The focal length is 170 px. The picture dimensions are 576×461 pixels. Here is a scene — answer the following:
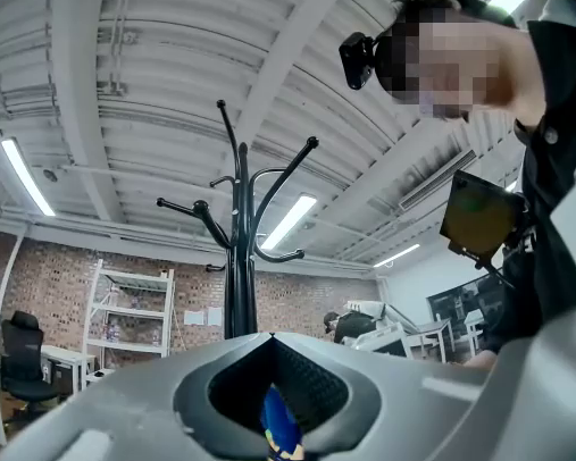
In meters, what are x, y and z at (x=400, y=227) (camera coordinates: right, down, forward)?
(2.269, -0.094, 3.198)

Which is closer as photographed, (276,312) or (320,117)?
(320,117)

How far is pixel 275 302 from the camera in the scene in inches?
121.52

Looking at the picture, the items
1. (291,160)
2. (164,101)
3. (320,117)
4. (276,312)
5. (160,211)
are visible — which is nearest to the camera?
(164,101)

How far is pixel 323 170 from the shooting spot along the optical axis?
222.2 centimetres

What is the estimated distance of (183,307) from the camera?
2.185m

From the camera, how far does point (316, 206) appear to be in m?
2.815

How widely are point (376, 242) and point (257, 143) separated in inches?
127.55

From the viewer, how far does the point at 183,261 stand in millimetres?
2530

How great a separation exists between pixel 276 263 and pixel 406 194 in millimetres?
2785

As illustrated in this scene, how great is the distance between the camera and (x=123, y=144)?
131.9cm

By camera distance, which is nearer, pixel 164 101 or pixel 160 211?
pixel 164 101

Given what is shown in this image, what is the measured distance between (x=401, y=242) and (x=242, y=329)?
4.699 meters

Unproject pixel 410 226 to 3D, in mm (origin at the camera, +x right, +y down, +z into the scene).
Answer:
(2468, -123, 3126)

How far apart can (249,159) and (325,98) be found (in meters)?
1.034

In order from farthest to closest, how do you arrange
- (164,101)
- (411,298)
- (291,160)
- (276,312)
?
(411,298) > (276,312) > (291,160) > (164,101)

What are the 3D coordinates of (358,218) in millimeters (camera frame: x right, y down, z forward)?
(1360, -243, 3244)

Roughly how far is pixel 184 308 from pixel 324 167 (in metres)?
2.877

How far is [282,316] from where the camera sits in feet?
9.903

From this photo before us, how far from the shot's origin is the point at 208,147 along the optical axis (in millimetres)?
1670

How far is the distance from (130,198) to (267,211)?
7.103 ft

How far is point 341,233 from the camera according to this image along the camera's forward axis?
3.630 m

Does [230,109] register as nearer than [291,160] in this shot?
Yes
